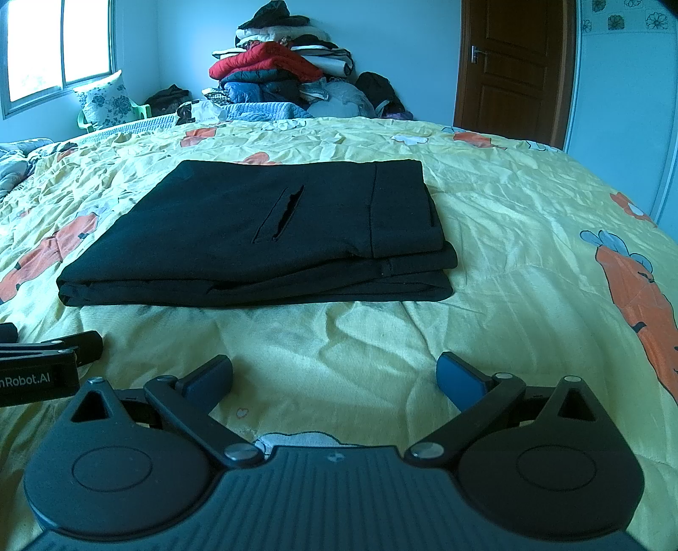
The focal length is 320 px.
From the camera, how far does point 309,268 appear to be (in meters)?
0.173

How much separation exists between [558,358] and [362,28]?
2.520 metres

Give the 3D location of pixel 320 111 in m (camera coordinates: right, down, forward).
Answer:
(-0.109, -1.049, 1.707)

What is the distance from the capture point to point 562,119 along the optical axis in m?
1.021

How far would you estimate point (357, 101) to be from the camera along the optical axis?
174.8cm

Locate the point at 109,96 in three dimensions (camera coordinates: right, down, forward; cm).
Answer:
(-162.7, -134.7, 150.3)

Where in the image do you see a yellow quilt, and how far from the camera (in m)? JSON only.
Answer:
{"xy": [509, 263], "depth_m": 0.209}

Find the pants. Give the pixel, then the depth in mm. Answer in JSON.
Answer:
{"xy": [254, 237], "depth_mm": 198}

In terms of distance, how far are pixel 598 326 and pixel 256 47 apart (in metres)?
1.964

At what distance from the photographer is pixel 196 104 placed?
2.727ft

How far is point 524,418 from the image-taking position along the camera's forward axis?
7.8 cm

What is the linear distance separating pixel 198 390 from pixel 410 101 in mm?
2484

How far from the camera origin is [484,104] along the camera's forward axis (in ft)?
6.216

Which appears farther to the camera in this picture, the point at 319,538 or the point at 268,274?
the point at 268,274

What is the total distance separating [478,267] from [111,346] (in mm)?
244

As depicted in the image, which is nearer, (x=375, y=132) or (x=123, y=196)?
(x=123, y=196)

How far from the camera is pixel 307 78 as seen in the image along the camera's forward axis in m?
1.655

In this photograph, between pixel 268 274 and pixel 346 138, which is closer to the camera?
pixel 268 274

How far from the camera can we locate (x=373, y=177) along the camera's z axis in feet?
0.819
